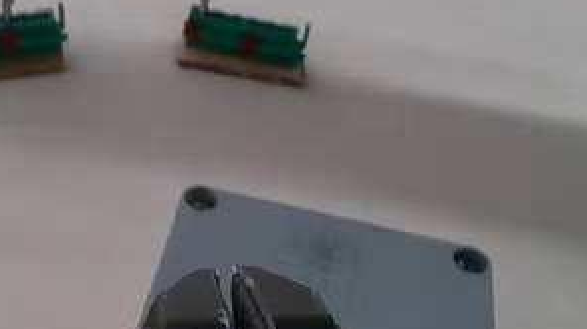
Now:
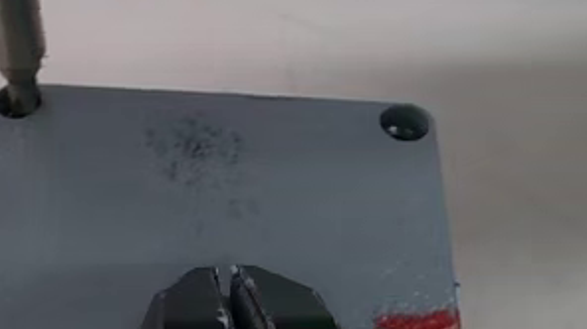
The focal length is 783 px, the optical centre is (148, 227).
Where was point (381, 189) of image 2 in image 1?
[449, 303]
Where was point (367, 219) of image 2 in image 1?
[438, 321]
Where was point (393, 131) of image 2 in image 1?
[461, 264]
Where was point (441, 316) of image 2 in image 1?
out of view
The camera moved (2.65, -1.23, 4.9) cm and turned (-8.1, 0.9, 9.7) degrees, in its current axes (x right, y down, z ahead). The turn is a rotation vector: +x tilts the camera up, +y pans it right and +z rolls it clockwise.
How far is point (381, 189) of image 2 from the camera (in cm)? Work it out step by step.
In image 1: (449, 303)
Lens distortion: small
Without the rotation = (449, 303) rotated by (8.1, -0.9, -9.7) degrees = (434, 142)
Disparity in x = 434 - 381 = 53 px
Pixels from centre = 434 - 148 = 286 px
Depth = (focal length * move right - pixels from centre * move ahead) / disparity = (783 * 2.65 - 286 * 4.9) / 53 = (2074.95 - 1401.4) / 53 = 673.55 / 53 = 12.7 cm
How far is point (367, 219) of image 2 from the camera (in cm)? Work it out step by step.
In image 1: (438, 321)
Lens distortion: small
Without the rotation = (438, 321) rotated by (8.1, -0.9, -9.7) degrees = (426, 161)
Disparity in x = 426 - 367 = 59 px
Pixels from centre = 426 - 148 = 278 px
Depth = (focal length * move right - pixels from centre * move ahead) / disparity = (783 * 2.65 - 278 * 4.9) / 59 = (2074.95 - 1362.2) / 59 = 712.75 / 59 = 12.1 cm
